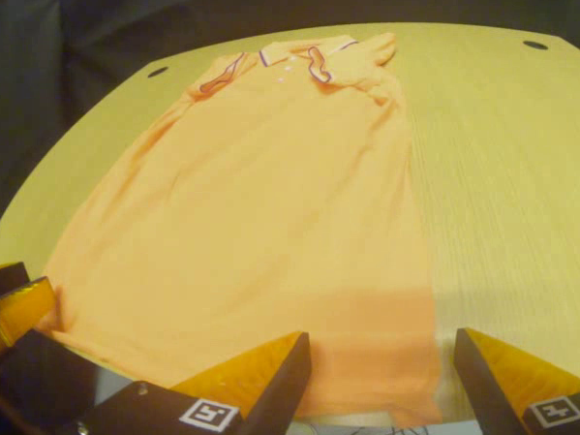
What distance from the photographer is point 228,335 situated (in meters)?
0.18

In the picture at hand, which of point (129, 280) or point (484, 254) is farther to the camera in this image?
point (129, 280)

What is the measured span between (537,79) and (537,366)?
1.447 feet

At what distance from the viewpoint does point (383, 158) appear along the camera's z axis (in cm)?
25.0

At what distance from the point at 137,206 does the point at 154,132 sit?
14.2 cm

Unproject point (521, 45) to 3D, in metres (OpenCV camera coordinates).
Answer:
(0.423, -0.398, 0.388)

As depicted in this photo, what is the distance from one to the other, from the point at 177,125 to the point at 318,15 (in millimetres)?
485

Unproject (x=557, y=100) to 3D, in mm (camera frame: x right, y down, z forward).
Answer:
(323, -173, 252)

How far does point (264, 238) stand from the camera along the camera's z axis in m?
0.23

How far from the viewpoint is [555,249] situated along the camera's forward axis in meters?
0.15

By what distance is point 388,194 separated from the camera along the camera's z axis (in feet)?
0.73

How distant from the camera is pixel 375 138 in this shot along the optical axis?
0.27 meters

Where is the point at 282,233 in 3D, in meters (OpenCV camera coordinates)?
(-0.006, 0.013, 0.225)

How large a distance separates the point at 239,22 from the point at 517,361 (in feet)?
2.77

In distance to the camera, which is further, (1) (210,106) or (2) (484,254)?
(1) (210,106)

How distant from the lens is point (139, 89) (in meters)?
0.57

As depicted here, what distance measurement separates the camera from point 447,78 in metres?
0.33

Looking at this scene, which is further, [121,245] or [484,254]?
[121,245]

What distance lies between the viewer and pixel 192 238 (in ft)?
0.79

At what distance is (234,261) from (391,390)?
140mm

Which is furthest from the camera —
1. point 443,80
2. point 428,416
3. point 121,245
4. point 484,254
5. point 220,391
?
point 443,80

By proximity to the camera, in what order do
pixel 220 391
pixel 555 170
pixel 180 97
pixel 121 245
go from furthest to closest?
1. pixel 180 97
2. pixel 121 245
3. pixel 555 170
4. pixel 220 391

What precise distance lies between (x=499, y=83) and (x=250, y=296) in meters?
0.40
